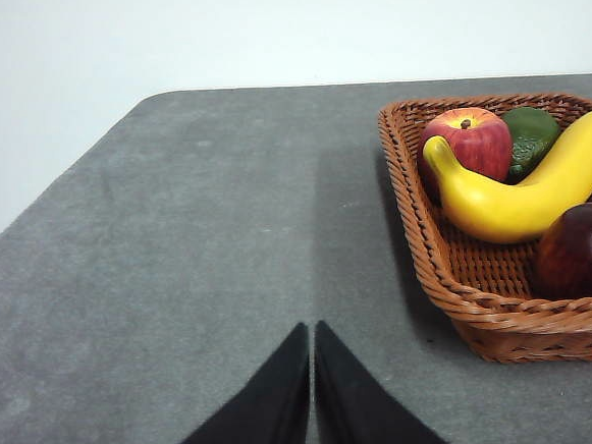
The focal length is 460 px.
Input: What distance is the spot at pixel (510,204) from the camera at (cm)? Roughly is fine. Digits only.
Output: 29
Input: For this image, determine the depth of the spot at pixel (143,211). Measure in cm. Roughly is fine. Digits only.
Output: 41
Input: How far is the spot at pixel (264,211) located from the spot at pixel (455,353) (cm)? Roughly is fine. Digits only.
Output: 20
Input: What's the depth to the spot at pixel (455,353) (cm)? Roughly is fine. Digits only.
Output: 26
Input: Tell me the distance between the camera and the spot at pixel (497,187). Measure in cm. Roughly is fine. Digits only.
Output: 29
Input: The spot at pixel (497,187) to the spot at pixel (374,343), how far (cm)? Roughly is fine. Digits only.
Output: 13
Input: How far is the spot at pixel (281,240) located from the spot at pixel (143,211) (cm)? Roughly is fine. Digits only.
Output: 14
